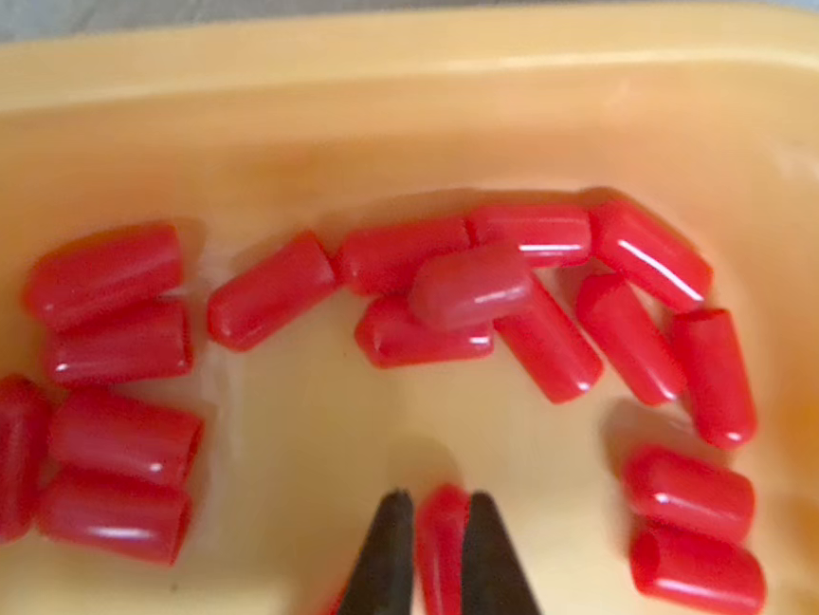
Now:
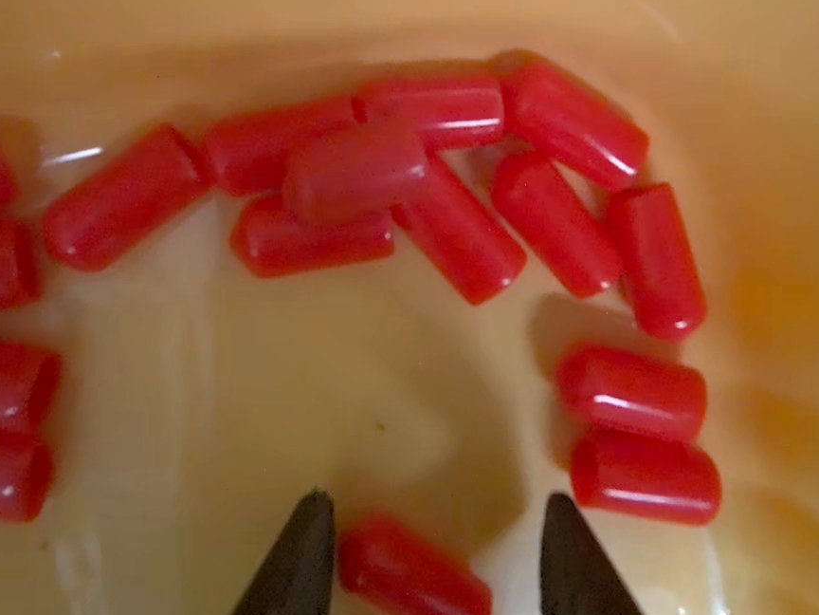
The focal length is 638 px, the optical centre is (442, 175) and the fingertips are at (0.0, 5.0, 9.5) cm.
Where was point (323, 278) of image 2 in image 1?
[430, 371]
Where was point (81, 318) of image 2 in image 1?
[227, 390]
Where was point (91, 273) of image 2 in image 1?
[239, 352]
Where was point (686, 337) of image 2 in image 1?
[739, 447]
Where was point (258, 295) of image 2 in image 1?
[374, 382]
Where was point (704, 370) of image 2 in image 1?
[753, 478]
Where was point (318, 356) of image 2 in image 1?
[419, 438]
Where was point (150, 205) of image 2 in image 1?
[293, 298]
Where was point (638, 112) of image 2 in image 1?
[704, 246]
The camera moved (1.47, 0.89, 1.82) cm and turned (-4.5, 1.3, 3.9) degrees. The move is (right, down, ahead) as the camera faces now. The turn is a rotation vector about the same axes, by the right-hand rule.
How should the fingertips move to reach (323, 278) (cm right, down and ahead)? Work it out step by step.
Same point in image 1: (430, 371)
Lens distortion: small
Without the rotation = (430, 371) rotated by (4.5, -1.3, -3.9) degrees = (427, 318)
Disparity in x = 427 - 323 = 104 px
Pixels from centre = 427 - 442 = -15 px
Depth = (focal length * move right - pixels from centre * move ahead) / disparity = (638 * 1.47 - (-15) * 1.82) / 104 = (937.86 - (-27.3)) / 104 = 965.16 / 104 = 9.3 cm
Right of the camera = (x - centre x) * depth / focal length = (323 - 442) * 9.3 / 638 = -1.7 cm
Down from the camera = (y - centre y) * depth / focal length = (278 - 175) * 9.3 / 638 = 1.5 cm
Offset = (right, down, depth) - fingertips = (-1.7, 1.5, 9.3) - (0.0, 5.0, 9.5) = (-1.7, -3.5, -0.2) cm
If I closed now, would that point be between the fingertips? no
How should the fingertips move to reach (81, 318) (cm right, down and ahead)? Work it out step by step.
Same point in image 1: (227, 390)
Lens distortion: small
Without the rotation = (227, 390) rotated by (4.5, -1.3, -3.9) degrees = (229, 351)
Disparity in x = 229 - 81 = 148 px
Pixels from centre = 229 - 442 = -213 px
Depth = (focal length * move right - pixels from centre * move ahead) / disparity = (638 * 1.47 - (-213) * 1.82) / 148 = (937.86 - (-387.66)) / 148 = 1325.52 / 148 = 9.0 cm
Right of the camera = (x - centre x) * depth / focal length = (81 - 442) * 9.0 / 638 = -5.1 cm
Down from the camera = (y - centre y) * depth / focal length = (318 - 175) * 9.0 / 638 = 2.0 cm
Offset = (right, down, depth) - fingertips = (-5.1, 2.0, 9.0) - (0.0, 5.0, 9.5) = (-5.1, -3.0, -0.5) cm
If I closed now, would that point be between the fingertips? no
